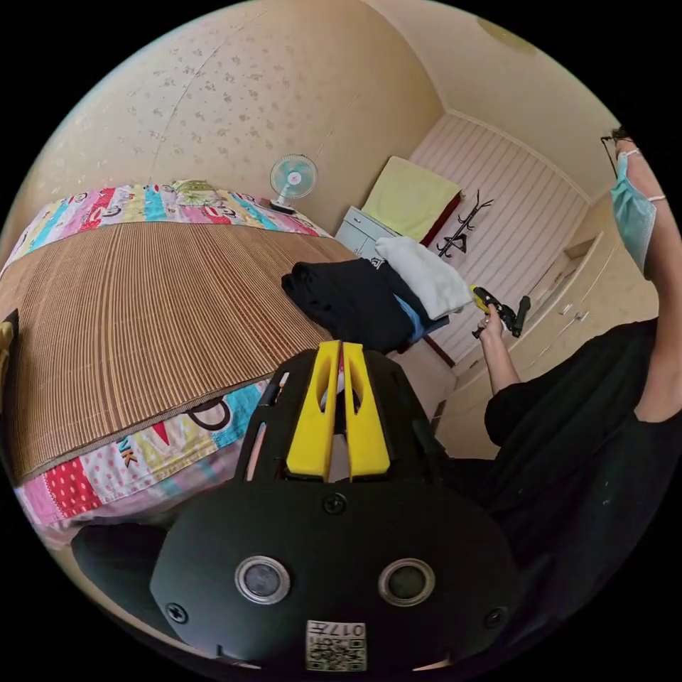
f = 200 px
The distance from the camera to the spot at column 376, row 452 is 0.07 m.
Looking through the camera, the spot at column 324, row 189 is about 1.79 m away.
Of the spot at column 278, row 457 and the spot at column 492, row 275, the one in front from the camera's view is the spot at column 278, row 457.
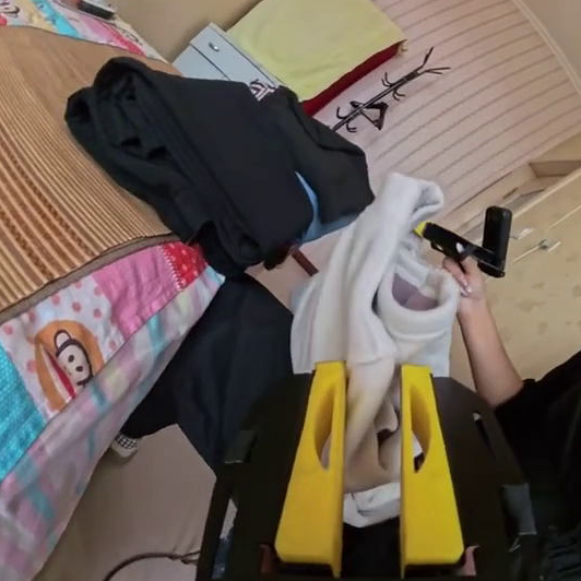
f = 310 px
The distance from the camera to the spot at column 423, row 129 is 2.41 m.
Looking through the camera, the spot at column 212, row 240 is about 0.55 m away.
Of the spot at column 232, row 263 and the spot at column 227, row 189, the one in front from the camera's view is the spot at column 227, row 189.
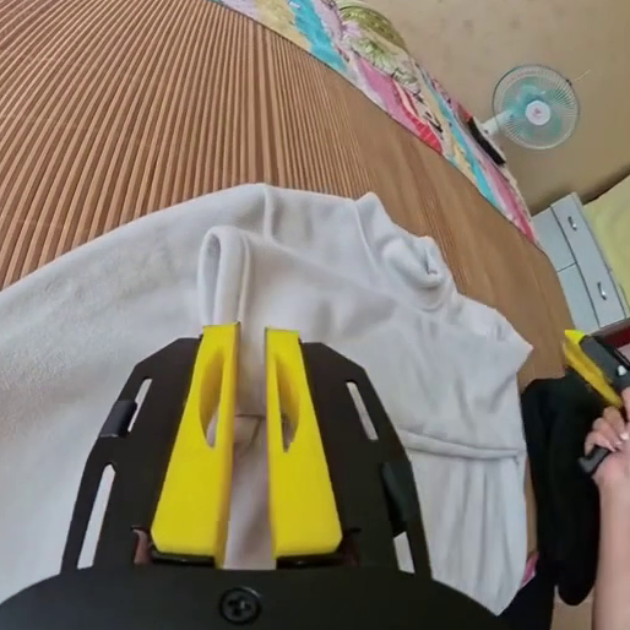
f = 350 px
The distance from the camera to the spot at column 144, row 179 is 0.23 m.
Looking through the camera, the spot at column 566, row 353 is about 0.95 m away.
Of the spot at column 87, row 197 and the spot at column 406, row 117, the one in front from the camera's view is the spot at column 87, row 197.
